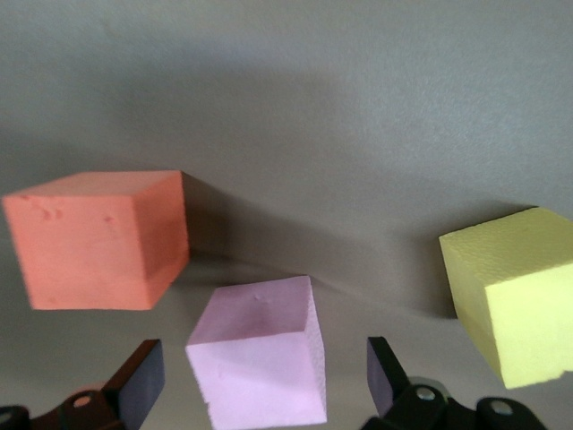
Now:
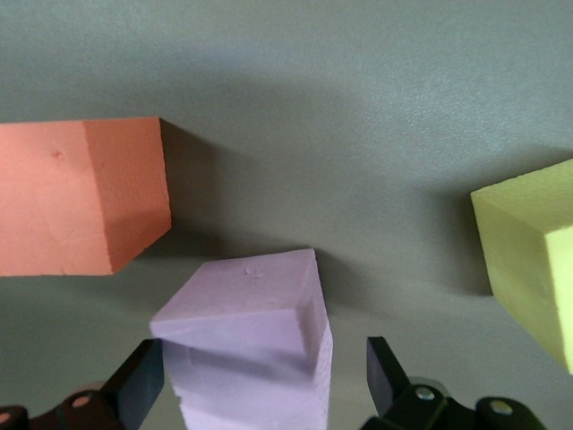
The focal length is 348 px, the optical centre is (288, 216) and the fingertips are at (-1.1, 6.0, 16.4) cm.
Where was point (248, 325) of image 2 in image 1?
[266, 345]
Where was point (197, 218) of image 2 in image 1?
[210, 251]
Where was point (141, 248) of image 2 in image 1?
[168, 283]
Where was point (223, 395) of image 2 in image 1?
[244, 400]
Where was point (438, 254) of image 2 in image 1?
[412, 285]
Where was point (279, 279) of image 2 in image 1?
[286, 305]
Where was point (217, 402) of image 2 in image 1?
[239, 406]
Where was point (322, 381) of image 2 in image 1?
[321, 383]
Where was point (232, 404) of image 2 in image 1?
[252, 406]
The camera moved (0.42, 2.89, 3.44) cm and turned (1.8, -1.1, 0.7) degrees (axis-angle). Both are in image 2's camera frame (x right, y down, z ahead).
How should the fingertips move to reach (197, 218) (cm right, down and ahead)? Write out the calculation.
In image 1: (210, 251)
Lens distortion: small
With the camera's turn undone = (210, 251) rotated by (-1.8, 1.1, -0.7) degrees = (217, 263)
Shift in y = 263 - 218 = 45 px
Pixels from centre = 263 - 216 = 47 px
Depth = (focal length * move down - pixels from centre * move ahead) / shift = (348 * 2.89 - 47 * 3.44) / 45 = (1005.72 - 161.68) / 45 = 844.04 / 45 = 18.8 cm
Right of the camera = (x - centre x) * depth / focal length = (197 - 288) * 18.8 / 348 = -4.9 cm
Down from the camera = (y - centre y) * depth / focal length = (218 - 216) * 18.8 / 348 = 0.1 cm
From the fingertips = (right, down, depth) - fingertips = (-4.9, 0.1, 18.8) - (-1.1, 6.0, 16.4) = (-3.8, -5.9, 2.4) cm
Between the fingers? no
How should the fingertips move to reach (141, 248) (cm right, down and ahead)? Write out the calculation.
In image 1: (168, 283)
Lens distortion: small
With the camera's turn undone = (168, 283) rotated by (-1.8, 1.1, -0.7) degrees = (176, 295)
Shift in y = 295 - 248 = 47 px
Pixels from centre = 295 - 216 = 79 px
Depth = (focal length * move down - pixels from centre * move ahead) / shift = (348 * 2.89 - 79 * 3.44) / 47 = (1005.72 - 271.76) / 47 = 733.96 / 47 = 15.6 cm
Right of the camera = (x - centre x) * depth / focal length = (141 - 288) * 15.6 / 348 = -6.6 cm
Down from the camera = (y - centre y) * depth / focal length = (248 - 216) * 15.6 / 348 = 1.4 cm
From the fingertips = (right, down, depth) - fingertips = (-6.6, 1.4, 15.6) - (-1.1, 6.0, 16.4) = (-5.5, -4.6, -0.8) cm
Between the fingers? no
